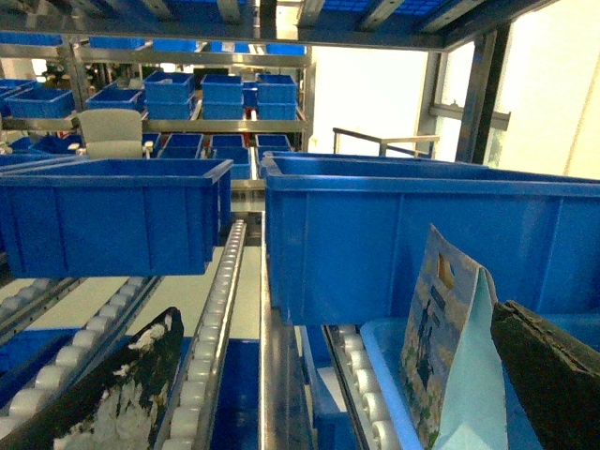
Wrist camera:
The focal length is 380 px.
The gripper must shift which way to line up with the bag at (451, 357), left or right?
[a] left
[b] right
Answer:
[b]
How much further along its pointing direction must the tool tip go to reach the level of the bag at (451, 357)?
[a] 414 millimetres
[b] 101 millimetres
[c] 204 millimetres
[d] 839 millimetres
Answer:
[b]
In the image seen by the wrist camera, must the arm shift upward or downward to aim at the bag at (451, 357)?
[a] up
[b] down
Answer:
[b]
